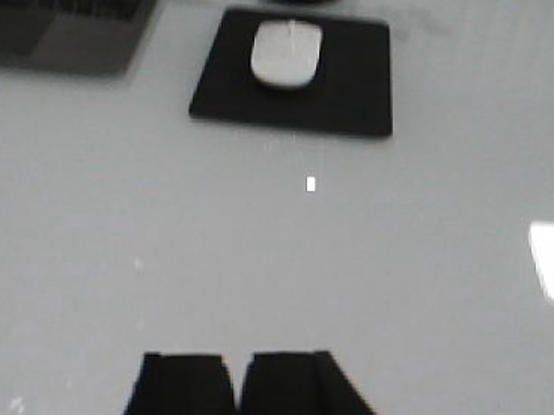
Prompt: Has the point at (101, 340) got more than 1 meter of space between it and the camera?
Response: no

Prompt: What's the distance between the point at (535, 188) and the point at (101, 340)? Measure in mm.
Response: about 334 millimeters

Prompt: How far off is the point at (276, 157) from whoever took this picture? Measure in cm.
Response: about 56 centimeters

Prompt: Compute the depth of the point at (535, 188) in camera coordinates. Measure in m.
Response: about 0.56 meters

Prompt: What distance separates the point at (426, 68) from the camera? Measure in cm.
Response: about 69 centimeters

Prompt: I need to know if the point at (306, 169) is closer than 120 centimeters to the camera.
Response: yes

